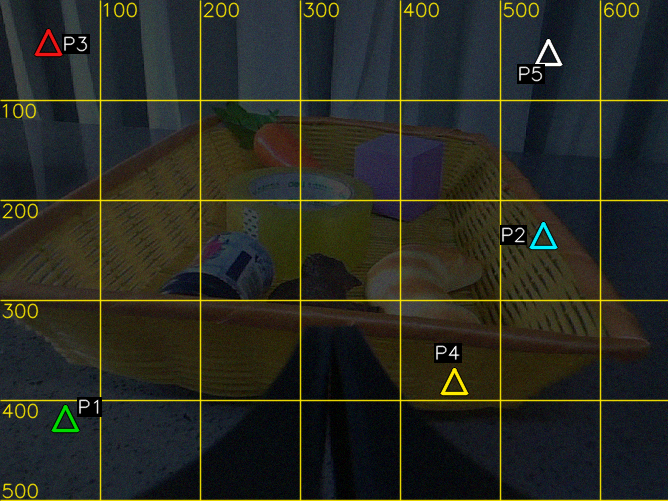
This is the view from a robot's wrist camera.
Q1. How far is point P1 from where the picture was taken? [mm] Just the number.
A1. 253

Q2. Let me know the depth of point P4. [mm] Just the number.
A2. 232

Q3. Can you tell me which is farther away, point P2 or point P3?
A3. point P3

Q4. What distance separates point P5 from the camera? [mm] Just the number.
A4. 688

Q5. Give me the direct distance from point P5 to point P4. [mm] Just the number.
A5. 599

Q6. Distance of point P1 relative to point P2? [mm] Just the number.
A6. 276

